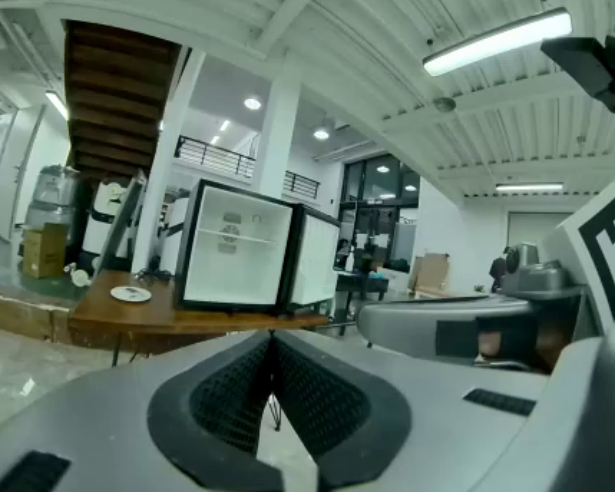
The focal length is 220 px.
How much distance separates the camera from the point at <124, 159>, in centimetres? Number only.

249.8

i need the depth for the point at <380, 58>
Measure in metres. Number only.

1.872

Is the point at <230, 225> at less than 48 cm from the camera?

no

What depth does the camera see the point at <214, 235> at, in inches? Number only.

40.4

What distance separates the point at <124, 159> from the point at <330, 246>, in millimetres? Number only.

3497

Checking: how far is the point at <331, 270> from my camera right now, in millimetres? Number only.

1345

